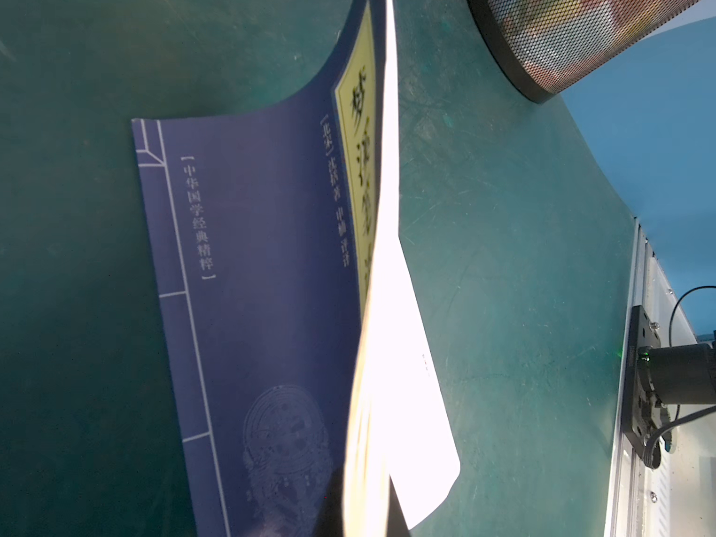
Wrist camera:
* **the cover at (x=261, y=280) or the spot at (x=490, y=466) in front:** The cover at (x=261, y=280)
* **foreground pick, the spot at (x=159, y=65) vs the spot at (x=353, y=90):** The spot at (x=353, y=90)
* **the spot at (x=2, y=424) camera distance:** 3.6 in
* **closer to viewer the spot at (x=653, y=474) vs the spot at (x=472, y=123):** The spot at (x=472, y=123)
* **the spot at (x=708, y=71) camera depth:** 13.9 in
